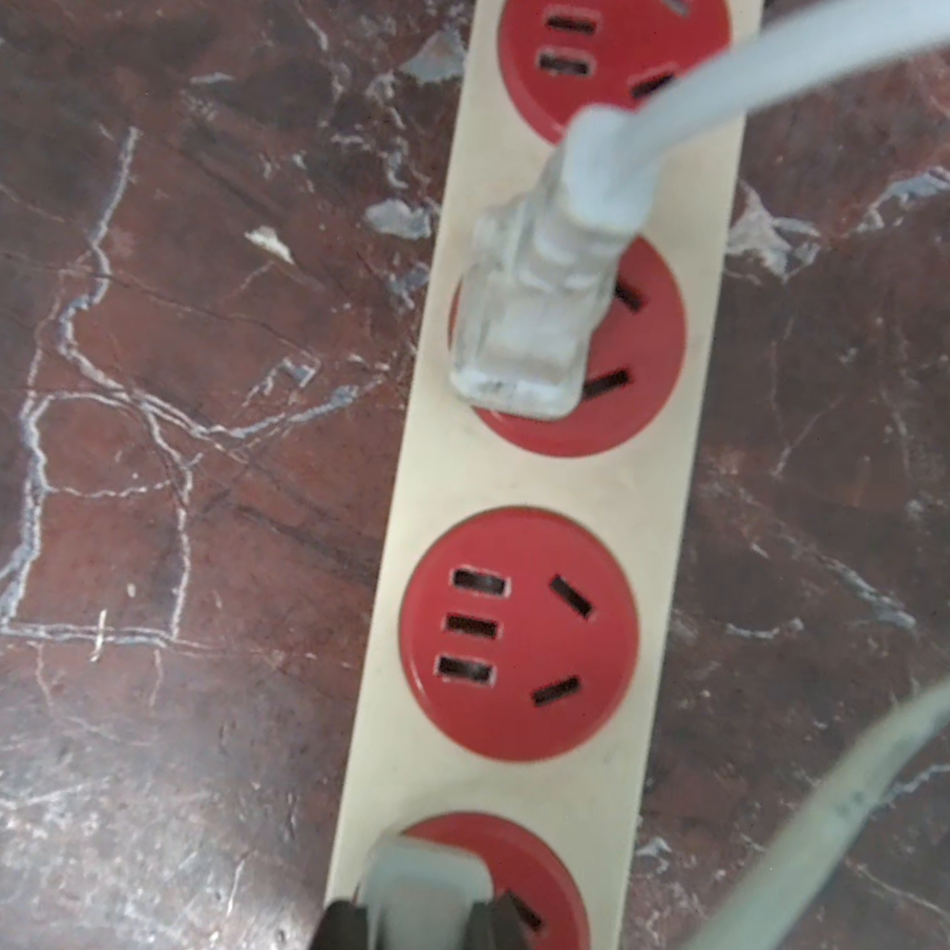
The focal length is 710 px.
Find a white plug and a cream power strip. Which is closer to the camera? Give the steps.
White plug: pixel (554, 238), depth ≈ 7.9 cm
Cream power strip: pixel (512, 662), depth ≈ 11.0 cm
Depths: 7.9 < 11.0
Closer: white plug
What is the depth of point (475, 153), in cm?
11.4
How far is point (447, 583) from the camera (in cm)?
11.1
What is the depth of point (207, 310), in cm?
14.0
